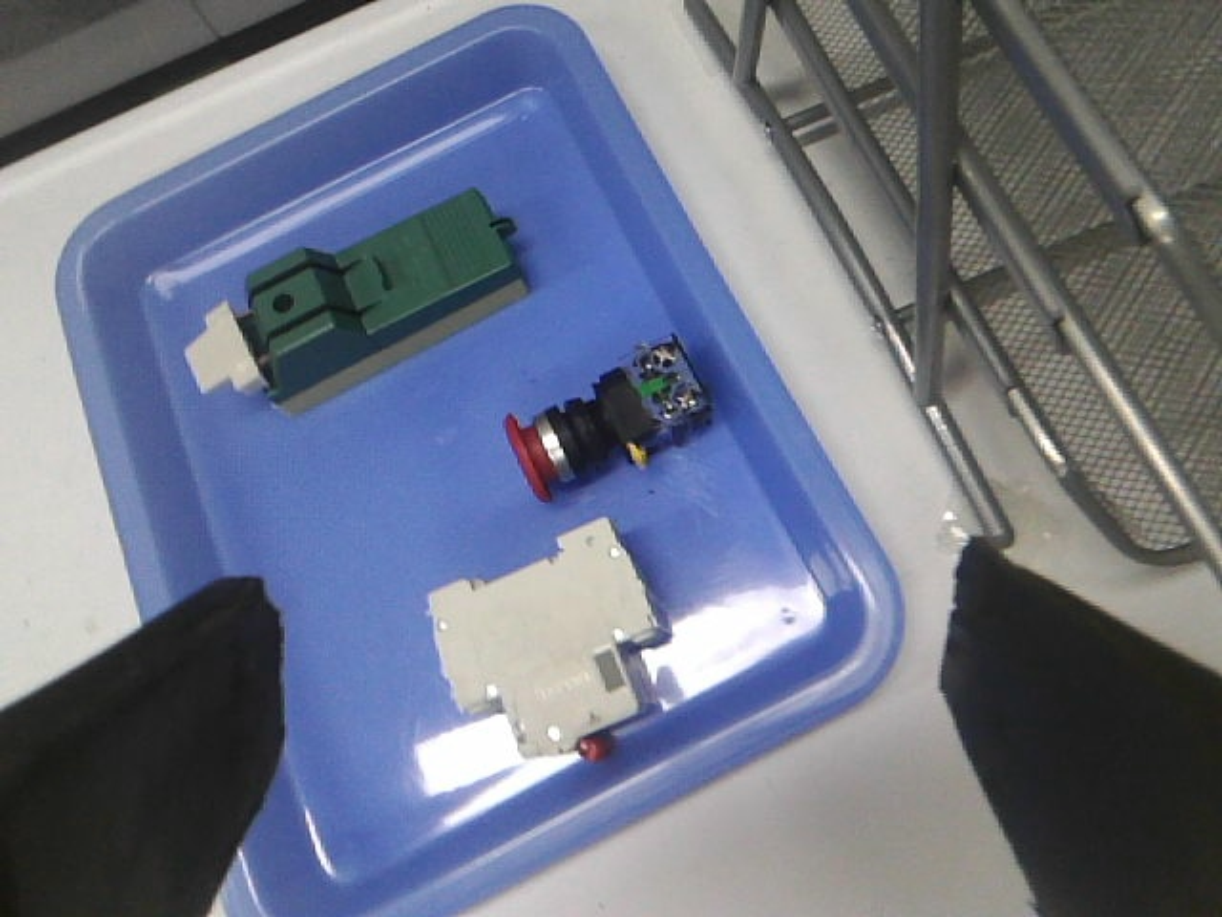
The button is the target. Which way does the green block at (375, 306) have to move in the image to reach it, right or left?
A: right
B: left
Answer:
A
Which side is the blue tray at (802, 480) on compared to the green block at (375, 306) in the image, right or left?
A: left
B: right
Answer:
B
On screen, is the white block at (547, 663) positioned down or up compared with the button?
A: down
B: up
Answer:
A
Is the white block at (547, 663) wider than 4.1 centimetres in width?
A: Yes
B: No
Answer:
A
In the picture, would the blue tray at (802, 480) be moved right or left to get to the white block at (547, 663)?
A: right
B: left
Answer:
B
